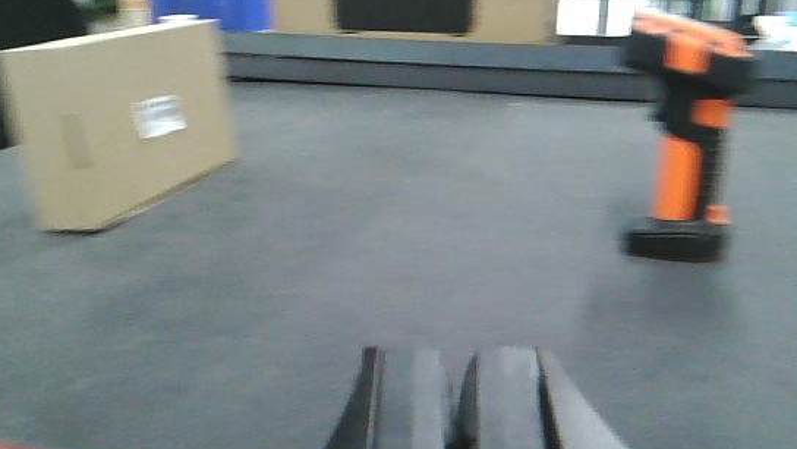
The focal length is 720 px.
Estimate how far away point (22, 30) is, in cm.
131.8
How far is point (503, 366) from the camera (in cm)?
10.6
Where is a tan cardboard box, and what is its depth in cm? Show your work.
Location: (120, 118)
Edges: (103, 34), (136, 211)
Size in the image = sqrt((136 - 103)^2 + (211 - 34)^2) = 180 px
Physical size ≈ 15.9 cm
Distance = focal length * physical size / size in the image = 720 * 15.9 / 180 = 63.6 cm
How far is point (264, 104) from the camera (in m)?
1.085
